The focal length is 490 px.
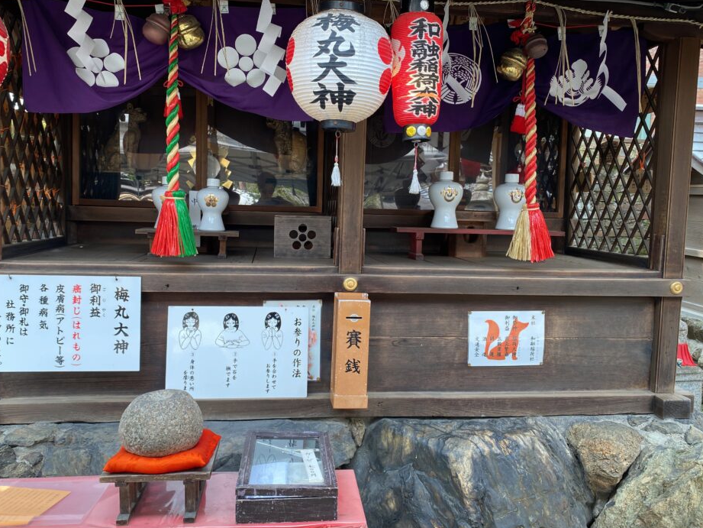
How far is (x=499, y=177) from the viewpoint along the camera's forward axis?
5.61 meters

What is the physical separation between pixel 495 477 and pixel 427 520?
2.09ft

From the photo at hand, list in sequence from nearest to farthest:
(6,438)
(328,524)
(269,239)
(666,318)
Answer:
(328,524) → (6,438) → (666,318) → (269,239)

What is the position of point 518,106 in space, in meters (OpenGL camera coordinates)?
(1.70, 1.60, -4.98)

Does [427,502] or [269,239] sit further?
[269,239]

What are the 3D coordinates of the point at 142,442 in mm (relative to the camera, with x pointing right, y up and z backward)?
(-1157, -983, -2721)

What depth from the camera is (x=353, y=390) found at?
13.3ft

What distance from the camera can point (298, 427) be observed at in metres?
4.13

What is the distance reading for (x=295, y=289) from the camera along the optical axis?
4.03 m

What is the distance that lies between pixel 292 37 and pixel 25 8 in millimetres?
2268

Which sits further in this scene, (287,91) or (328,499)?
(287,91)

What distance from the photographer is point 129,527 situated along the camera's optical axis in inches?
111

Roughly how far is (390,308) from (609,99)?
9.10 feet

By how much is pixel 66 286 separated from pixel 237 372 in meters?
1.50

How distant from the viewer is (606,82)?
4466mm

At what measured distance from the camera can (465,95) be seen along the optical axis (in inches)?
178

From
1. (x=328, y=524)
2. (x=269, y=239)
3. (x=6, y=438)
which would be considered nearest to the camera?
(x=328, y=524)

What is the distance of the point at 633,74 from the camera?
4.42 m

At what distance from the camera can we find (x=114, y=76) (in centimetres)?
395

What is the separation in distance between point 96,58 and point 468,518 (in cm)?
469

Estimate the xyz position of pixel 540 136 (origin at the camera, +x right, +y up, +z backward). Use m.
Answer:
(2.23, 1.50, -5.77)

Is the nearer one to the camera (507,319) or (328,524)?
(328,524)

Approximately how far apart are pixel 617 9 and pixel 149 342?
4813mm
